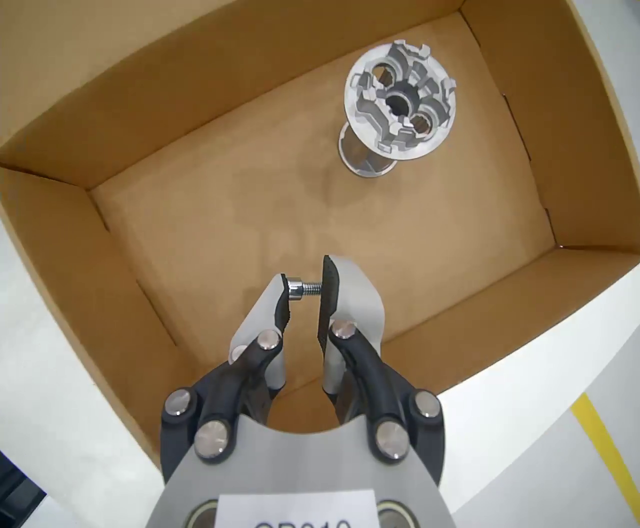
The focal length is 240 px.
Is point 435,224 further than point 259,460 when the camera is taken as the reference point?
Yes

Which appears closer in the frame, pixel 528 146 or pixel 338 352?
pixel 338 352

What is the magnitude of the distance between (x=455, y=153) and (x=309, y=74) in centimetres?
13.2

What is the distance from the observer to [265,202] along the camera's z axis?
17.9cm

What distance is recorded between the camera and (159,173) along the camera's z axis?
0.177m

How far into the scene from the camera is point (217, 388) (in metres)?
0.068

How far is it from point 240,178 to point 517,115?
0.749ft

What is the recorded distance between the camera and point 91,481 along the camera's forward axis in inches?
7.00

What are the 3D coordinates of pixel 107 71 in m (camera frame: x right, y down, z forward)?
(-0.095, -0.085, 0.102)

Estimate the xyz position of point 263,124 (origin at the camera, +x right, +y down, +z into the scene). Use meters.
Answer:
(-0.037, -0.099, 0.178)

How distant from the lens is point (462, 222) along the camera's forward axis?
0.193 meters

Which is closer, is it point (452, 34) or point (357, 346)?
point (357, 346)

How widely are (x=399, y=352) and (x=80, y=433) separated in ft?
0.856

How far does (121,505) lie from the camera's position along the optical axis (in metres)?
0.180

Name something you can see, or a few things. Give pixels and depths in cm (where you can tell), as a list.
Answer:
- brown cardboard box (250, 65): 14.2 cm
- grey cast-metal hub (400, 110)
- threaded bolt (298, 288): 11.9 cm

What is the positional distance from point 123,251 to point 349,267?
6.94 inches

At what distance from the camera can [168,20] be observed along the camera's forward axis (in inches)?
3.90

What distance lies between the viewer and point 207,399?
6.6 cm
